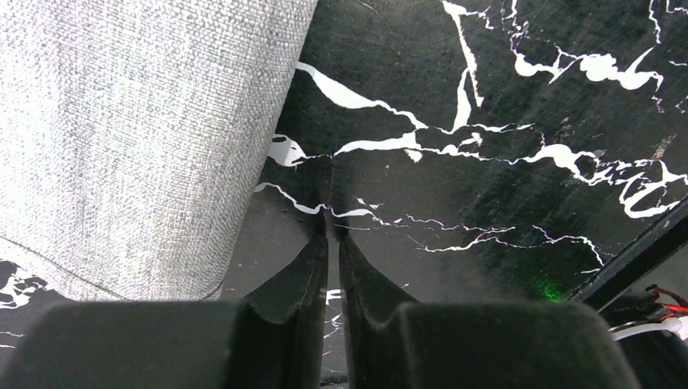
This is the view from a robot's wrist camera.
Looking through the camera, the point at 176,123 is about 0.094 m away.
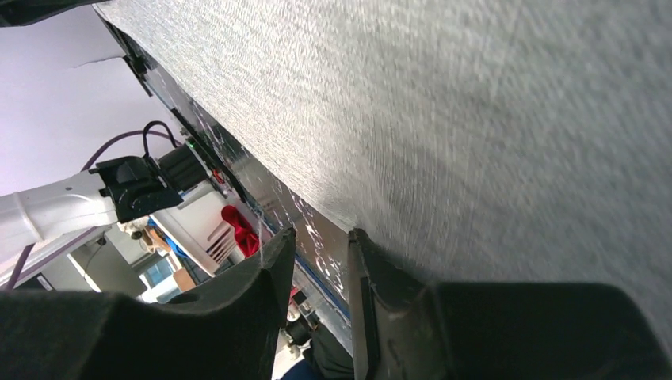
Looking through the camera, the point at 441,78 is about 0.062 m away.
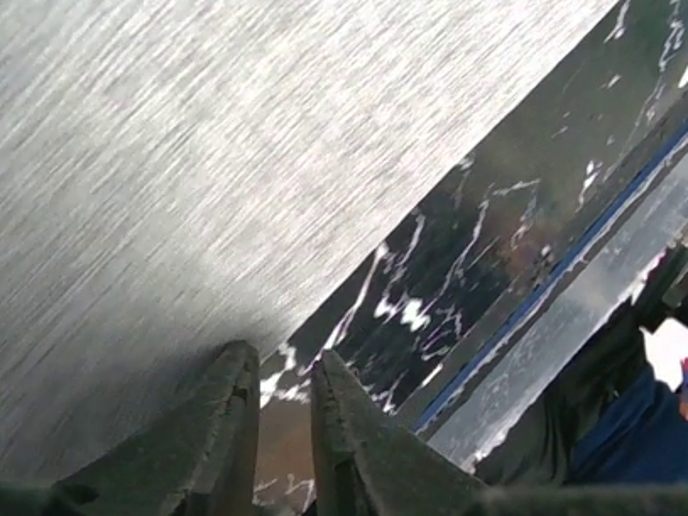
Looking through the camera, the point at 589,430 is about 1.078 m away.
